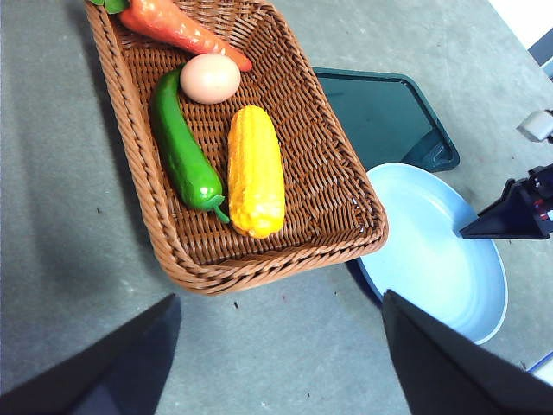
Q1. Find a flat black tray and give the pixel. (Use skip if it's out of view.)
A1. [371, 113]

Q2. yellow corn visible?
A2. Yes.

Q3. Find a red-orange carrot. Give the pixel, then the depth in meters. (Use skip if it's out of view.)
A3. [177, 26], 0.34 m

